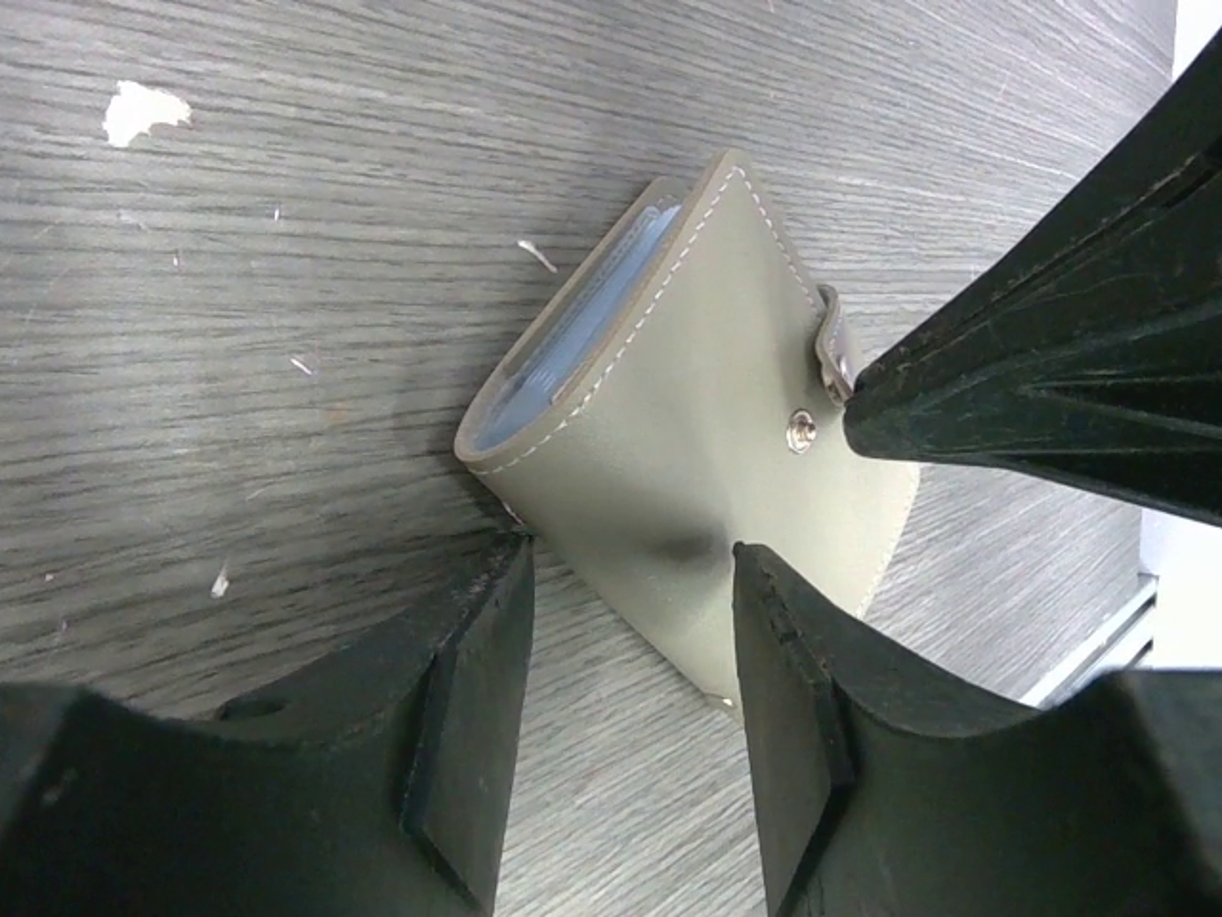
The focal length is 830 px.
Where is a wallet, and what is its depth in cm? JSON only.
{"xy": [648, 438], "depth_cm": 13.6}
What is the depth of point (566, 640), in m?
0.16
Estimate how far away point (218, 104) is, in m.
0.11
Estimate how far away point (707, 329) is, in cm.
14.1
